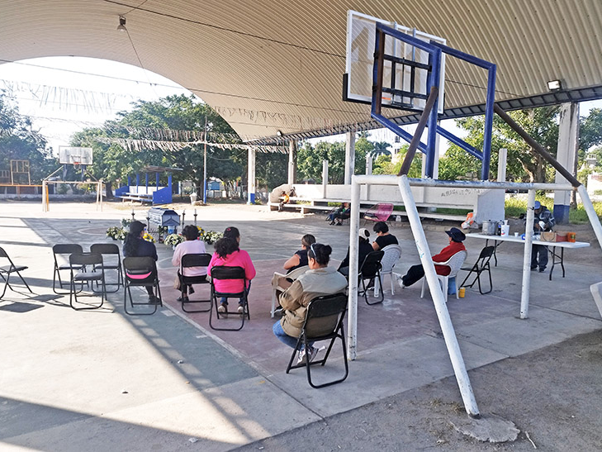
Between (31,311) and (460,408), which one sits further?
(31,311)

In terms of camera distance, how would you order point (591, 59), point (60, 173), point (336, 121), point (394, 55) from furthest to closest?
point (60, 173), point (336, 121), point (591, 59), point (394, 55)

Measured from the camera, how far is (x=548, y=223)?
939cm

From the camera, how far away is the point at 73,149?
33051 mm

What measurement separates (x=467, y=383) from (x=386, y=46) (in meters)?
3.54

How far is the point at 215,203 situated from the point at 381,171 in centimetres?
1695

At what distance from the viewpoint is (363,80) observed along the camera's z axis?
16.2 ft

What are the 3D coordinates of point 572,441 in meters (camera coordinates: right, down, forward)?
(1.81, 1.44, 2.93)

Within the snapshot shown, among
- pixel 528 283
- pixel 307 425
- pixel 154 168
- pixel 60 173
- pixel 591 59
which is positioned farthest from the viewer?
pixel 60 173

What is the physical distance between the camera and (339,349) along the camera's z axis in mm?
4568

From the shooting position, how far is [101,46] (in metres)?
23.4

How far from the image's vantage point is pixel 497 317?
228 inches

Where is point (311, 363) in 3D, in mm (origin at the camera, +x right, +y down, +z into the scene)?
(96, 1219, 3929)

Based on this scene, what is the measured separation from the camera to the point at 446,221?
19426 millimetres

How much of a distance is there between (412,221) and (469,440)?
1531 mm

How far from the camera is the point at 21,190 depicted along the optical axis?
139 feet

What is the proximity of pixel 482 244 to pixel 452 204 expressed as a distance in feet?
13.6

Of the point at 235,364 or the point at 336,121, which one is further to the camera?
the point at 336,121

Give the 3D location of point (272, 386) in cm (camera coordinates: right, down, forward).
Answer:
(-24, 131, 362)

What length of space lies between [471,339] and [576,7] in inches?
480

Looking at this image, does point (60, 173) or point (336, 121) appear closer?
point (336, 121)

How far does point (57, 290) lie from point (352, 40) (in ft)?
18.3

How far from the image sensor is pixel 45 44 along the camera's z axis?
21583 mm
